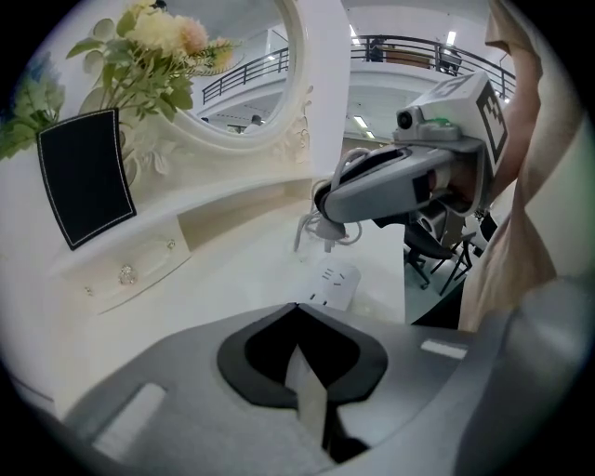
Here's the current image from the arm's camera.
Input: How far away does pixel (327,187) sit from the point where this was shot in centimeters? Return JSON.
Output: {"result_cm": 11.3}
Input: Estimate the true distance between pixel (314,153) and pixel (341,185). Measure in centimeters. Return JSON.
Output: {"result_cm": 61.6}
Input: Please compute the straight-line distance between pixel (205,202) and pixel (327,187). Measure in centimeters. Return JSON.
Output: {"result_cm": 16.6}
